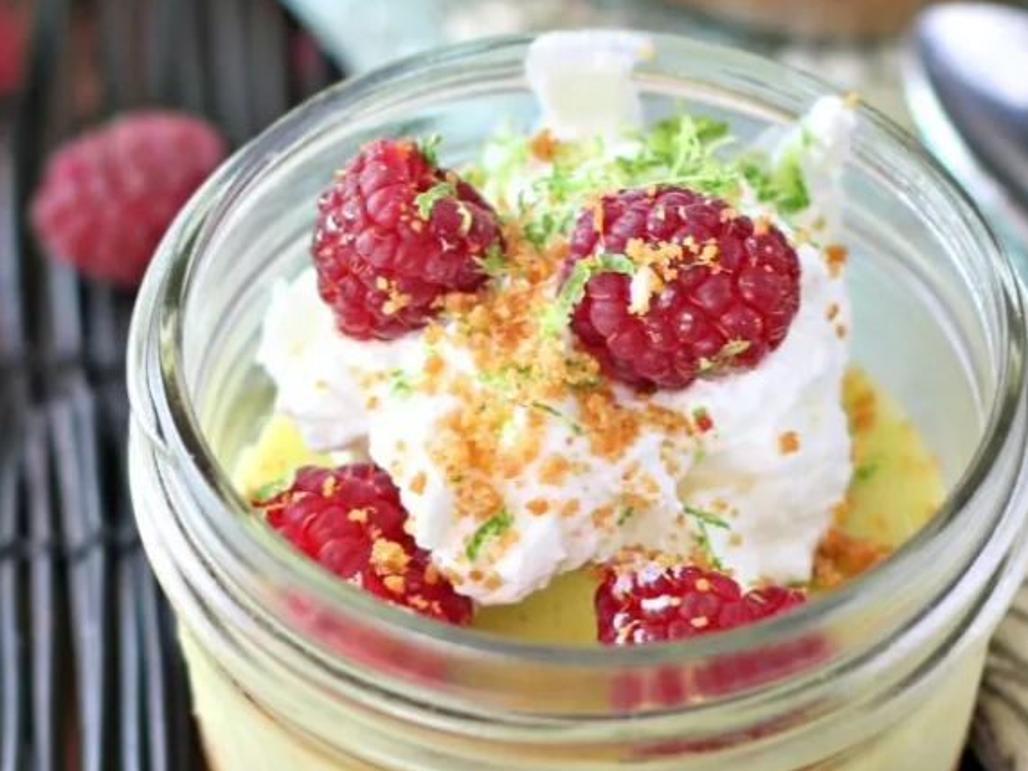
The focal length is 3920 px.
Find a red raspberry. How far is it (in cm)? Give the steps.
Position in the image: (692, 290)
Endpoints: (569, 256), (798, 303)
Apparent size = sqrt((798 - 569)**2 + (303 - 256)**2) = 234 px
Actual size ~ 1.8 cm
Depth = focal length * actual size / apparent size = 3920 * 1.8 / 234 = 30.2 cm
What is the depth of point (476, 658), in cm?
28.5
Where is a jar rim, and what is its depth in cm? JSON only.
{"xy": [589, 662], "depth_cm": 28.3}
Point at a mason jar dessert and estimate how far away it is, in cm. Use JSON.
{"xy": [584, 517], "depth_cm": 30.5}
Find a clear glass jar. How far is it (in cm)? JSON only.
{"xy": [577, 746], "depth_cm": 28.9}
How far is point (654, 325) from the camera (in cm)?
30.0
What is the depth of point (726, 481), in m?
0.310
